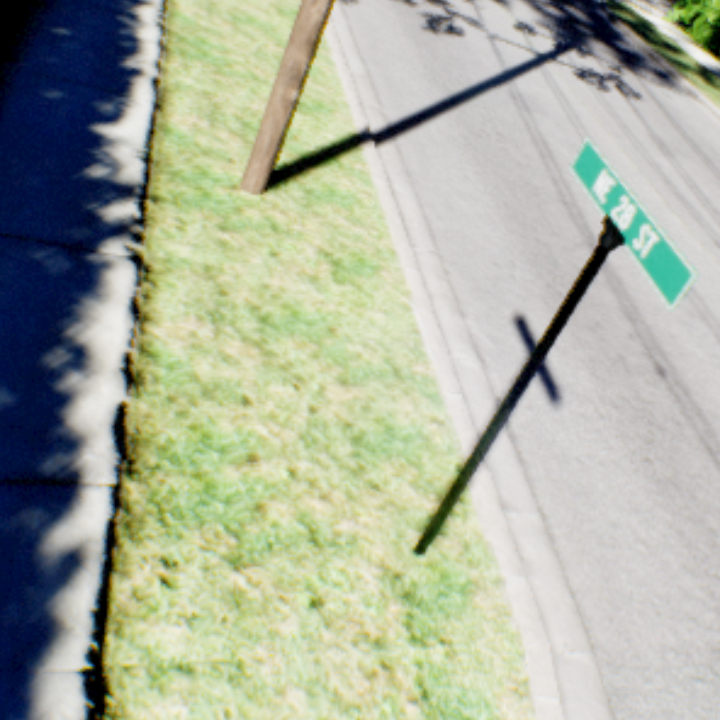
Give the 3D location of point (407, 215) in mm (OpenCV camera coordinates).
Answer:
(446, -1373, 7146)

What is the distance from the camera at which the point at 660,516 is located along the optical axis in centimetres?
532

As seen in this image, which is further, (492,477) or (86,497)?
(492,477)

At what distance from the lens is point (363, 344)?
17.7 feet

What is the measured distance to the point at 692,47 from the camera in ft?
63.5

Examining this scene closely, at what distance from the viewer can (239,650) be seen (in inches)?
146

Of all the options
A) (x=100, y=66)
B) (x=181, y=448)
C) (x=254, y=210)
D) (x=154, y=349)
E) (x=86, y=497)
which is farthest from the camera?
(x=100, y=66)

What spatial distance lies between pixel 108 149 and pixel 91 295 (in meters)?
1.71

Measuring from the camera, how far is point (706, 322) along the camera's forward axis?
762 cm

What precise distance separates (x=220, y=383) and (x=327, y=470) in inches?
31.8

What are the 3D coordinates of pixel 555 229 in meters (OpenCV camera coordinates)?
(2.08, -1.40, 7.99)

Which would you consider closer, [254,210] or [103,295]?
[103,295]

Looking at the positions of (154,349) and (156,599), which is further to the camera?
(154,349)

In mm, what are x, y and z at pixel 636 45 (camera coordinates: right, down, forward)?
(6695, -7666, 17234)

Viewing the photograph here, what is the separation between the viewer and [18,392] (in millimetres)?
4273

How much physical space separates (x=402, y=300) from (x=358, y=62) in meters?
5.02

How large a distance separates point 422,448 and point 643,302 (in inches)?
145

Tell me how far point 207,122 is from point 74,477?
386cm

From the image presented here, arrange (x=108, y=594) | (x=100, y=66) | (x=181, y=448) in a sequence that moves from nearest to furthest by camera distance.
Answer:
(x=108, y=594), (x=181, y=448), (x=100, y=66)

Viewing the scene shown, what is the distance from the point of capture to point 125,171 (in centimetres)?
594

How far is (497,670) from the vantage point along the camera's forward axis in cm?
401

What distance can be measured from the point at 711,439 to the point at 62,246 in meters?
4.97

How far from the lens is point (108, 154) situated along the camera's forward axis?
602cm
